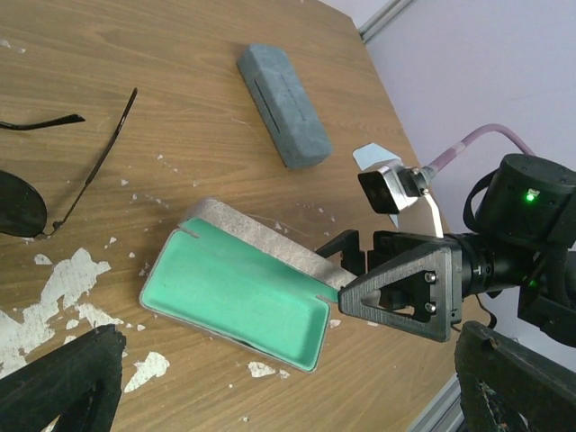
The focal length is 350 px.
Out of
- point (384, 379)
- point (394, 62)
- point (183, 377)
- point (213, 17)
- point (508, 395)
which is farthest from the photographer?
point (394, 62)

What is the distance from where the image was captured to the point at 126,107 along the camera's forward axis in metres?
0.302

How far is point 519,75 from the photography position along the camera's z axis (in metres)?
0.625

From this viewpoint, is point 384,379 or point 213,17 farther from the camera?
point 213,17

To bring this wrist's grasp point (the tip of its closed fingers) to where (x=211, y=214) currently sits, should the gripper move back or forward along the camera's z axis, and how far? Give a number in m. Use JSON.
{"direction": "forward", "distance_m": 0.127}

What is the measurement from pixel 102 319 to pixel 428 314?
8.85 inches

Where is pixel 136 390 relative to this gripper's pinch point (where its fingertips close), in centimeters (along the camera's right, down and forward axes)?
(-10.4, 8.3, 14.6)

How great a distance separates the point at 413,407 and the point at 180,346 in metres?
0.302

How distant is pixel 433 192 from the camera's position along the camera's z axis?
0.749 metres

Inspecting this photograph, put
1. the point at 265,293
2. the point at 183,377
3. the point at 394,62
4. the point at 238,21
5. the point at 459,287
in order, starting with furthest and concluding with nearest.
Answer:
the point at 394,62 > the point at 238,21 > the point at 265,293 > the point at 183,377 > the point at 459,287

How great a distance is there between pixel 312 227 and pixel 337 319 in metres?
0.110

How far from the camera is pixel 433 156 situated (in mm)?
743

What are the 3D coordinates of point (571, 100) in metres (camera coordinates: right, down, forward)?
(0.470, -0.197, 0.578)

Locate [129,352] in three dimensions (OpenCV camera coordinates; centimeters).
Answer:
(-11.1, 9.3, 24.7)

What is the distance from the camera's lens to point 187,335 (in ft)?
0.912

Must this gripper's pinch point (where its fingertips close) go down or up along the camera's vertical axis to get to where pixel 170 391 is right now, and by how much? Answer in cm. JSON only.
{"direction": "down", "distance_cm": 9.0}

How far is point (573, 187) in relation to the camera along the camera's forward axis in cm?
25.0

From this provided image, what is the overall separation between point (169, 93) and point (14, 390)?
346 mm

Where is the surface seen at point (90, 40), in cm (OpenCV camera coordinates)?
(-18.1, -16.5, 32.2)

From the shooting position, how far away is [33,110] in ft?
0.877

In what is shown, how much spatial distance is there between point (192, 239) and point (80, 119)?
12.1 cm

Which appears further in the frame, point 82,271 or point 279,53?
point 279,53

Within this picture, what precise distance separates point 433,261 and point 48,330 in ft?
0.829

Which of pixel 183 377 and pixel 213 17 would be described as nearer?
pixel 183 377

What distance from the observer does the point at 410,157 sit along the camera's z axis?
0.690 metres

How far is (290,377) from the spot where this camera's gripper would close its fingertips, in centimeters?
25.4

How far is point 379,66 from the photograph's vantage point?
81.9 centimetres
